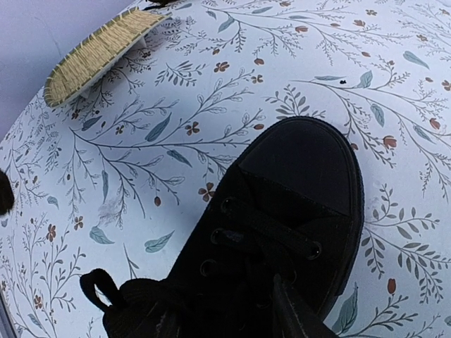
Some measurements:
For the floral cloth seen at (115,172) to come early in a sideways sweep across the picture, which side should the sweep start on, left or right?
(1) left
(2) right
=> 1
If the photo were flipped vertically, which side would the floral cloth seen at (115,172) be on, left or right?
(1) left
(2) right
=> 1
